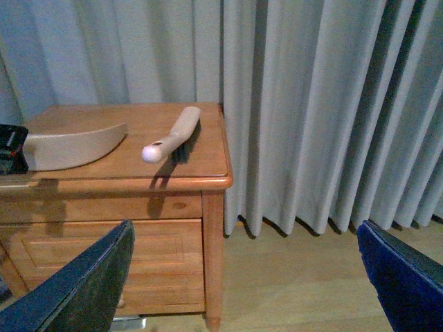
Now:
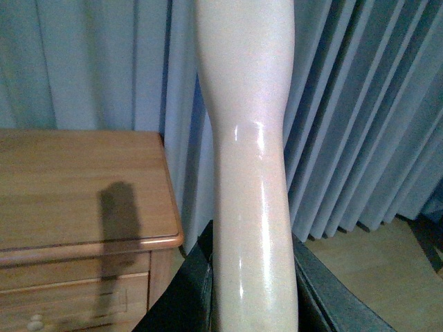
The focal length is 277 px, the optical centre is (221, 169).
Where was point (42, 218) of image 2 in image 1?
[108, 160]
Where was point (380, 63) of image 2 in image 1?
out of view
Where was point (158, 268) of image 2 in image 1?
[211, 213]
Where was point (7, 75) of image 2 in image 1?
[91, 57]
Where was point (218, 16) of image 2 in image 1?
out of view
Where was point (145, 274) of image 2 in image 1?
[198, 220]
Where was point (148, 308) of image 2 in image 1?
[204, 261]
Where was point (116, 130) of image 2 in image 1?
[180, 103]
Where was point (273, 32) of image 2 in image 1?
out of view
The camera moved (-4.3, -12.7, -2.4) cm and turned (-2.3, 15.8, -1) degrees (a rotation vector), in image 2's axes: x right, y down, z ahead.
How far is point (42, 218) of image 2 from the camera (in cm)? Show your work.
Match in image 1: (108, 160)
Lens distortion: small
Without the rotation = (108, 160) rotated by (2.3, -15.8, 1) degrees = (5, 143)
Disparity in y = 143 − 218 = -75 px
Pixels from centre = 143 − 169 = -26 px
Depth = (focal length × move down − pixels from centre × move ahead) / disparity = (277 × (-12.7) − (-26) × (-2.4)) / (-75) = (-3517.9 − 62.4) / (-75) = -3580.3 / (-75) = 47.7 cm
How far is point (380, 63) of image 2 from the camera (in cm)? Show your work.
Match in image 1: out of view, so can't triangulate
Estimated depth ≈ 89.1 cm
